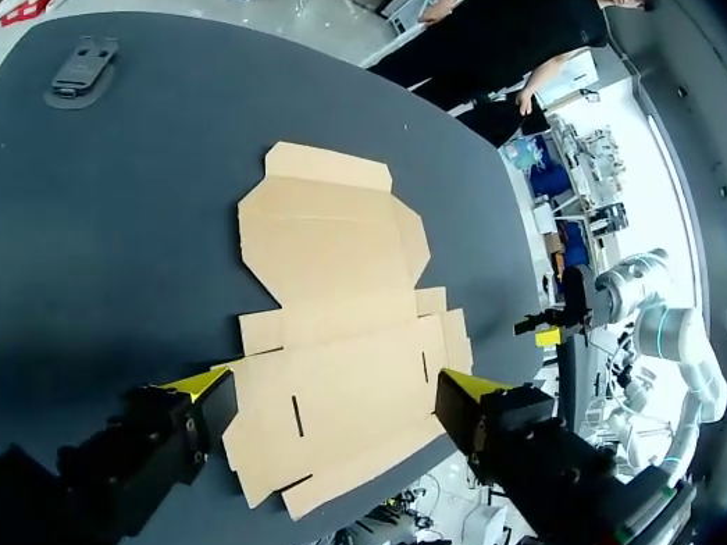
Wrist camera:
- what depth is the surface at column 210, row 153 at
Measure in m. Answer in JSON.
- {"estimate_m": 0.247}
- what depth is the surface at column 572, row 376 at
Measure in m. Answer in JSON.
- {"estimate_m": 1.090}
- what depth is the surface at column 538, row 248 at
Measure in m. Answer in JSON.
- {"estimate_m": 3.290}
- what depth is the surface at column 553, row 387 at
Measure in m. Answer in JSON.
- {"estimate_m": 2.898}
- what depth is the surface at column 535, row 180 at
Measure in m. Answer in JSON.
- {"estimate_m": 3.700}
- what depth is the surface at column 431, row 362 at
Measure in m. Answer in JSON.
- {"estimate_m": 0.386}
